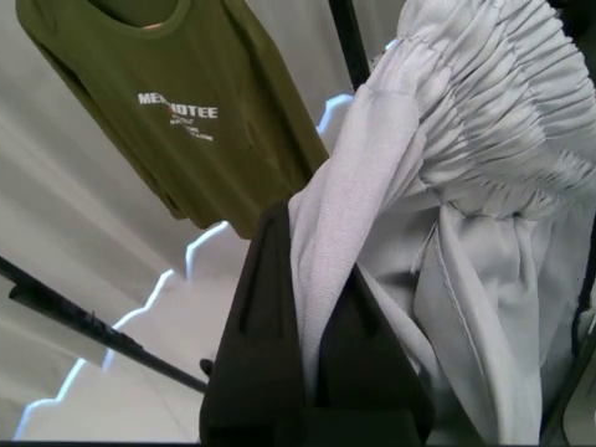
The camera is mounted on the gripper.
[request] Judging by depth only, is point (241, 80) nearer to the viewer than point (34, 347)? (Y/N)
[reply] Y
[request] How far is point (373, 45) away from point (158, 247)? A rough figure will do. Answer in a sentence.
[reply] Measured in 3D, the distance from point (373, 45) to point (158, 247) is 115 centimeters.
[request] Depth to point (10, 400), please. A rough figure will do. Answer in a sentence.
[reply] The distance from the camera to point (10, 400) is 125 centimeters.
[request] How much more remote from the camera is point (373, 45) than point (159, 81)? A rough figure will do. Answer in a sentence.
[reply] Seen from the camera, point (373, 45) lies further off than point (159, 81) by about 110 centimeters.
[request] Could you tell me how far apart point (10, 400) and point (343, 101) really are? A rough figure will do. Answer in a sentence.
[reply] A straight line from point (10, 400) to point (343, 101) would be 171 centimeters long.
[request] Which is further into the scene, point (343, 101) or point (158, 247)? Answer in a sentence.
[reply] Comparing how far point (343, 101) and point (158, 247) are from the camera, the farther is point (343, 101).
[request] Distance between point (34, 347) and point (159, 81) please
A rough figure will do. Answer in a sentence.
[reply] Point (34, 347) and point (159, 81) are 112 centimeters apart.
